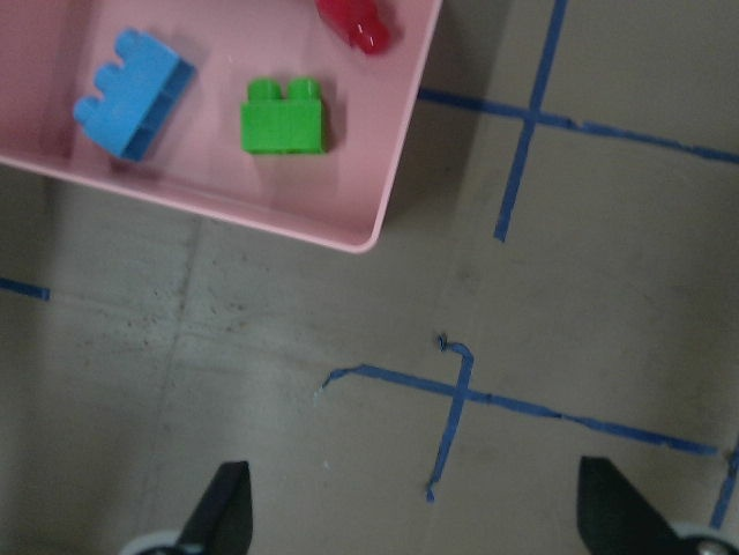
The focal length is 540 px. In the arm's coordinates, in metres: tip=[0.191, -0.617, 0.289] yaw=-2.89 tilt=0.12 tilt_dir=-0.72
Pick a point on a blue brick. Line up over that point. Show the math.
Blue brick: pixel (142, 89)
Where the gripper would land: (412, 342)
Offset right in the picture ≈ -0.204 m
Offset up in the picture ≈ 0.205 m
Picture right, in the arm's axes = (cos(yaw), sin(yaw)) = (cos(-2.89), sin(-2.89)) = (-0.969, -0.249)
Picture up, in the arm's axes = (-sin(yaw), cos(yaw)) = (0.249, -0.969)
Move = offset right × picture right + offset up × picture up = -0.204 × (-0.969, -0.249) + 0.205 × (0.249, -0.969) = (0.249, -0.148) m
New position = tip + move = (0.191, -0.617) + (0.249, -0.148) = (0.440, -0.765) m
Length of the move = √(0.249² + (-0.148)²) = 0.290 m
Lined up to begin with (within 0.02 m)? 0.290 ≥ 0.02, so no
